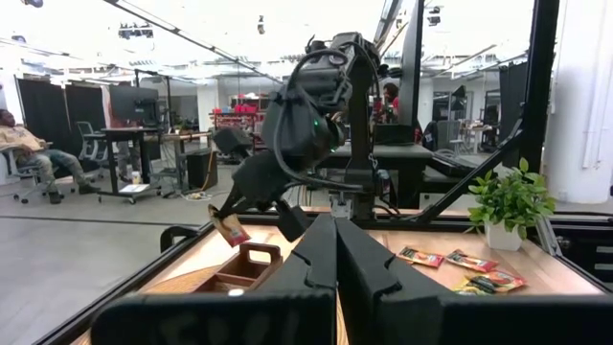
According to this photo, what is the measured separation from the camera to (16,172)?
351.9 centimetres

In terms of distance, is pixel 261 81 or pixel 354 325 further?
pixel 261 81

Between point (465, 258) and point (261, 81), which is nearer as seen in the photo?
point (465, 258)

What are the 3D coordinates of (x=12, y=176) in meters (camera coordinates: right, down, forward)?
(-3.493, 0.016, 3.618)

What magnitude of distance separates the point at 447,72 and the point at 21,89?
5256 millimetres

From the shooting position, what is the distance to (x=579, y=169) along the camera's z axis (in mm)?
3023

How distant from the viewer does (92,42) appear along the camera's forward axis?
4.404 m

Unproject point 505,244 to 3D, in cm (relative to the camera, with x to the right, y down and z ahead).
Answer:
(38.5, 13.6, 60.4)

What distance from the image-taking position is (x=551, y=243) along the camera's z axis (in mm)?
595

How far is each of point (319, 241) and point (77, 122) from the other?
15.656 ft

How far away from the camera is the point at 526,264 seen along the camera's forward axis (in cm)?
55.4

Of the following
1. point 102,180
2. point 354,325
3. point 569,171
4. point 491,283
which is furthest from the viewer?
point 102,180

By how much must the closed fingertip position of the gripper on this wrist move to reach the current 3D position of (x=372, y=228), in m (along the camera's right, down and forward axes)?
(0.137, 0.106, 0.620)

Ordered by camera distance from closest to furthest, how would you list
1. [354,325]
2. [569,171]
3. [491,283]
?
[354,325] < [491,283] < [569,171]

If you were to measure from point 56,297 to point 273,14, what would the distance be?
13.143 ft

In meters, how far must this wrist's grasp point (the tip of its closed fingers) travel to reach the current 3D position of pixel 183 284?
0.467

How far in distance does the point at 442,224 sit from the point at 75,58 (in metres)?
5.565

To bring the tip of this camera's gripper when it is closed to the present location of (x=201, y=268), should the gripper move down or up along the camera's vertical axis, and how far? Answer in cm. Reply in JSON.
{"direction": "down", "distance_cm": 14.5}

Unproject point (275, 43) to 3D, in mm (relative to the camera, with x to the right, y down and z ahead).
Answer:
(-491, -1906, 4474)

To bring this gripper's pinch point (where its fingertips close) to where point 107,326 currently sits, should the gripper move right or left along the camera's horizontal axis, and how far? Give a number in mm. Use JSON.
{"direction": "left", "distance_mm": 34}

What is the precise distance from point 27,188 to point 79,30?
2277 mm

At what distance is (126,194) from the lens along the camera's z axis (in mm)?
3521

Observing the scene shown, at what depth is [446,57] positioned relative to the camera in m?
4.115

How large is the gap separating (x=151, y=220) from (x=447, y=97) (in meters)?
3.973

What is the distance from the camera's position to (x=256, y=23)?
4369mm

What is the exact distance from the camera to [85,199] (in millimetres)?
3555

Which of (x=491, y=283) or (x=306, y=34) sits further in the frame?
(x=306, y=34)
